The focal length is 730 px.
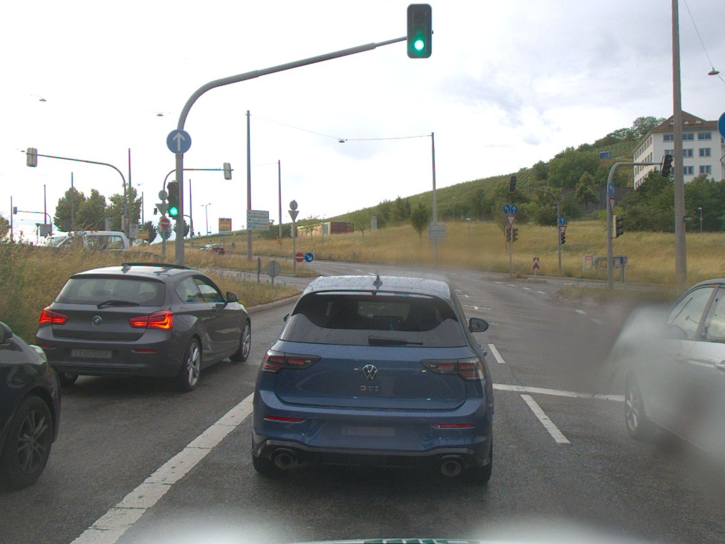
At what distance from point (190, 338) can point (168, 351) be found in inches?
16.4

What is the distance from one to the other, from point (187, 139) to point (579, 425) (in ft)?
43.4

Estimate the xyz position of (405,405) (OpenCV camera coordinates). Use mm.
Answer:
(279, 832, 4784)

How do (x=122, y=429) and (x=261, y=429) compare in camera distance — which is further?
(x=122, y=429)

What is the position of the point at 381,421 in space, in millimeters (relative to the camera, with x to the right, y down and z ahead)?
(125, 926, 4761)

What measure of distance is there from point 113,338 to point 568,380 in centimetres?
625

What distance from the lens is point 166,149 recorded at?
58.7ft

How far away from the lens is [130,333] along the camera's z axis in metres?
8.18

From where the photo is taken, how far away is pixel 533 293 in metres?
31.8

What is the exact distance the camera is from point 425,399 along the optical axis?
15.6 feet

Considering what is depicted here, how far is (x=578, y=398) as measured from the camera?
29.8ft

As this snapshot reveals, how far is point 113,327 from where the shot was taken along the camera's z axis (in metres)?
8.19

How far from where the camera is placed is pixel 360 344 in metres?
4.80

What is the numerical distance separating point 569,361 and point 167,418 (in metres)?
7.77

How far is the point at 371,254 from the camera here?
79.9m

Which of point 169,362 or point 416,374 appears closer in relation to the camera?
point 416,374

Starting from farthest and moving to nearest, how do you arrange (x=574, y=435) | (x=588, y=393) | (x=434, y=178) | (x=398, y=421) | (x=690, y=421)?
(x=434, y=178) > (x=588, y=393) > (x=574, y=435) > (x=690, y=421) > (x=398, y=421)

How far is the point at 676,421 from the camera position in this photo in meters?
6.06

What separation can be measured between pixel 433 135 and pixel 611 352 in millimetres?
55148

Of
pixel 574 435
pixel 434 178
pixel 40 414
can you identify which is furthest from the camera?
pixel 434 178

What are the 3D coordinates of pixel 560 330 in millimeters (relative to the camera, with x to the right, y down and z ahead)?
(4974, 1399, 18259)

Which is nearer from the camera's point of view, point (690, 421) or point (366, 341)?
point (366, 341)

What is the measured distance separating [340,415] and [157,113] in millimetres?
14569
